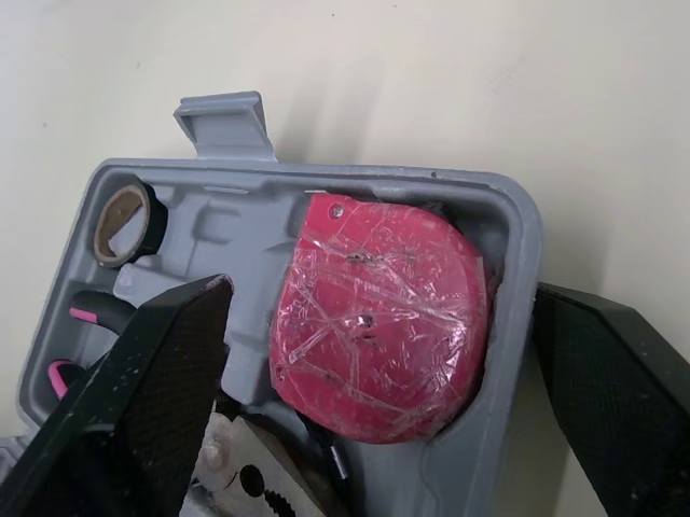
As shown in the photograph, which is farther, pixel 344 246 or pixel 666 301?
pixel 344 246

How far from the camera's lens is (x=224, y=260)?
14.3 centimetres

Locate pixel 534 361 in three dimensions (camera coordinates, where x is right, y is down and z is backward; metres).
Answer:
(0.044, 0.024, -0.098)

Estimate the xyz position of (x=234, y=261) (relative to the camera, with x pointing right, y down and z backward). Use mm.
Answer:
(-37, 0, -140)

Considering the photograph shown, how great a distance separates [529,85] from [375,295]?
0.067m

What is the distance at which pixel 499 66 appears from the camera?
0.113 m

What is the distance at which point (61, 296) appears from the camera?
7.30 inches

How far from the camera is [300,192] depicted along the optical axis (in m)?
0.127

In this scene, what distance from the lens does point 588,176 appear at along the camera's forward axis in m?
0.092

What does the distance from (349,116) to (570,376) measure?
96 millimetres

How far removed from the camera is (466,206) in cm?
9.4

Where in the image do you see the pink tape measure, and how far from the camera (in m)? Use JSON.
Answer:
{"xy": [372, 323], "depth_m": 0.094}

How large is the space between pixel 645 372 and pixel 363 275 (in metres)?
0.056

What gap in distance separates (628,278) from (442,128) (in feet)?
0.195

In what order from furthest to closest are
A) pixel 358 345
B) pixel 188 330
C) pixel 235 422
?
pixel 235 422
pixel 358 345
pixel 188 330

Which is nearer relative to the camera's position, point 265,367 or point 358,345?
point 358,345

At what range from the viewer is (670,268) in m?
0.080

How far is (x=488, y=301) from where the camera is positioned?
0.280ft
